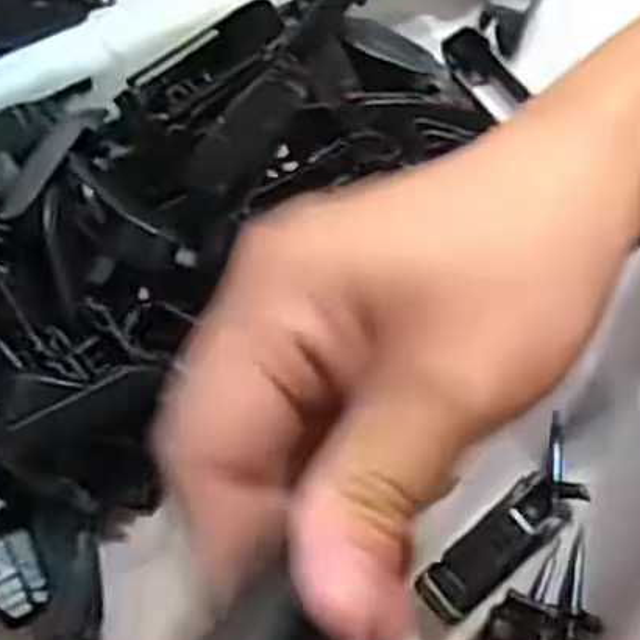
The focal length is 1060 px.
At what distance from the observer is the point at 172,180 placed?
0.338m

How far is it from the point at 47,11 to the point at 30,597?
198mm

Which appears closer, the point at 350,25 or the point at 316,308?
the point at 316,308

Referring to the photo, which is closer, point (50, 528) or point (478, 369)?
point (478, 369)

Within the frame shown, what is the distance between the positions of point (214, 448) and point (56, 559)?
0.143m

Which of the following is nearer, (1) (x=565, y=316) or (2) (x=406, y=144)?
(1) (x=565, y=316)

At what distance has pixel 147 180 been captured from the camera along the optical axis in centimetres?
33.8

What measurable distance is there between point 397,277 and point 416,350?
14mm

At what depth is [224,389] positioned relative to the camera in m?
0.194

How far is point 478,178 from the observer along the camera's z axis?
0.696 feet

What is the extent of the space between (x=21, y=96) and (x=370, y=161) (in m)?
0.118

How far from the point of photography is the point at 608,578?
31.1 centimetres

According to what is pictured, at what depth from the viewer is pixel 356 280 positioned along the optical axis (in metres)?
0.192

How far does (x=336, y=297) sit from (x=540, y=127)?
6.3 cm

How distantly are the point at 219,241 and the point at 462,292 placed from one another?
0.451ft

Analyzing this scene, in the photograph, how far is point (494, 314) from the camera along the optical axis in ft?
0.634

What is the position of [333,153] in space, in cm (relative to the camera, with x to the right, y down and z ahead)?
(0.4, -5.2, 33.1)

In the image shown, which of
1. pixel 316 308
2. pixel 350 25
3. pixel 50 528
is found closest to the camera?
pixel 316 308

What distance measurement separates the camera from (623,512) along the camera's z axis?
313mm

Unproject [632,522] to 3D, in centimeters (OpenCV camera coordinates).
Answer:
(9.2, 5.9, 31.2)

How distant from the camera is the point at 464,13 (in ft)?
1.223

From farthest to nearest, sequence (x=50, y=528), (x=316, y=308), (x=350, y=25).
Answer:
(x=350, y=25) > (x=50, y=528) > (x=316, y=308)

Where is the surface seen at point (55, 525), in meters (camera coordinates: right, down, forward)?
(-0.077, 0.059, 0.321)
